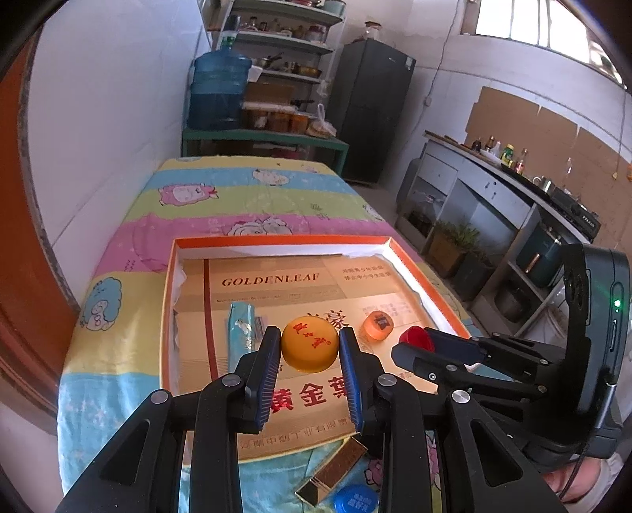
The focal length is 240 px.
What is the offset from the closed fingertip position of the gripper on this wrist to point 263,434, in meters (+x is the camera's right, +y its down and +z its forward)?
(-0.035, 0.084, 0.016)

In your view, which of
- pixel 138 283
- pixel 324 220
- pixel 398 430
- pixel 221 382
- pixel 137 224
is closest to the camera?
pixel 398 430

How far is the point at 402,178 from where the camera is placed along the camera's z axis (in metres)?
2.17

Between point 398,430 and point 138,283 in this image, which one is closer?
point 398,430

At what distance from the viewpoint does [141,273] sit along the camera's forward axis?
23.0cm

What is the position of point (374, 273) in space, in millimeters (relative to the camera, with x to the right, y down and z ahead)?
(85, 3, 323)

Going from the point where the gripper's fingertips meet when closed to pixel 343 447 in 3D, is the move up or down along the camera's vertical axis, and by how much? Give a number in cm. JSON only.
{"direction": "down", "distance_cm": 8.8}

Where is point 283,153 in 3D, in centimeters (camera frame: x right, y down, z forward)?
(-21.4, -87.7, 167.5)

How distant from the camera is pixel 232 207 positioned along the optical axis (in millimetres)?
386

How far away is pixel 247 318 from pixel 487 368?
288mm

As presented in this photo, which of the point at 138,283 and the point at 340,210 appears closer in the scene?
the point at 138,283

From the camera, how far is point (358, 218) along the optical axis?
1.498 feet

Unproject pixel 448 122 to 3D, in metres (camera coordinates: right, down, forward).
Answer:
(1.180, -1.278, 1.580)

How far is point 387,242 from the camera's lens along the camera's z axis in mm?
354

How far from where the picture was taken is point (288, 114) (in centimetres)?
99.3

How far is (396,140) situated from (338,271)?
2.42 m

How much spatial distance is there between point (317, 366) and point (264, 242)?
201 millimetres

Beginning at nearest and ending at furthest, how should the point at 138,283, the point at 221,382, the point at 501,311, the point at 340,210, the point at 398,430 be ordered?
1. the point at 398,430
2. the point at 221,382
3. the point at 138,283
4. the point at 340,210
5. the point at 501,311

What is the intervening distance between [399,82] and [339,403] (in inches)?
96.85

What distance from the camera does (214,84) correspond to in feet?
2.50

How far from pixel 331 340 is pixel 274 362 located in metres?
0.03

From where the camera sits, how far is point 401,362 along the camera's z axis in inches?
5.85

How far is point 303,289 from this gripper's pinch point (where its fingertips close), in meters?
0.14

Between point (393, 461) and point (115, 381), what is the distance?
208 millimetres

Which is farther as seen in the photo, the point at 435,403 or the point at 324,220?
the point at 324,220

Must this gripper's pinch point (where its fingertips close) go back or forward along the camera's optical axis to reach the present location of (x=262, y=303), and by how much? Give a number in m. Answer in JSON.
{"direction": "forward", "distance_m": 0.106}

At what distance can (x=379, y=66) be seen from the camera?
1.49 meters
